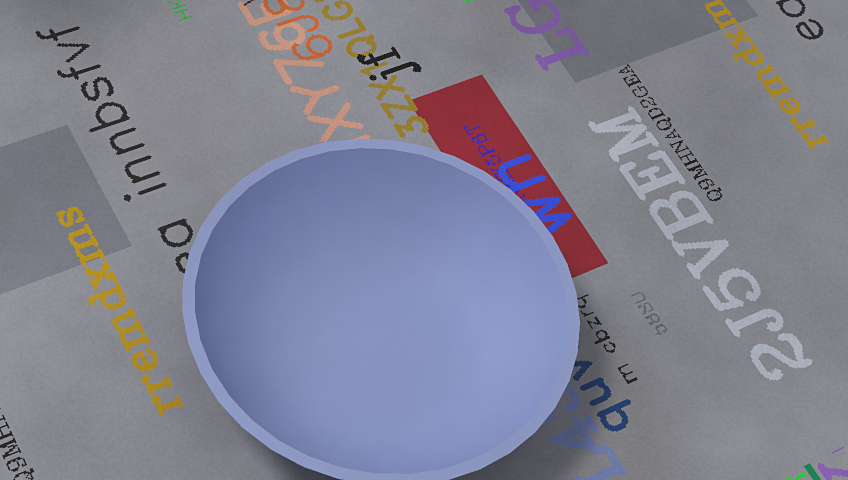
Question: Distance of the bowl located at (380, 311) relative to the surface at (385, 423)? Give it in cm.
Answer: 3.2cm

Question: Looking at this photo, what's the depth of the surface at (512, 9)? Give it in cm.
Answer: 53.5cm

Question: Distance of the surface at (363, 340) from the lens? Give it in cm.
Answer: 46.2cm

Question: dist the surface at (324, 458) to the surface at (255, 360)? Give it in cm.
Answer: 3.6cm

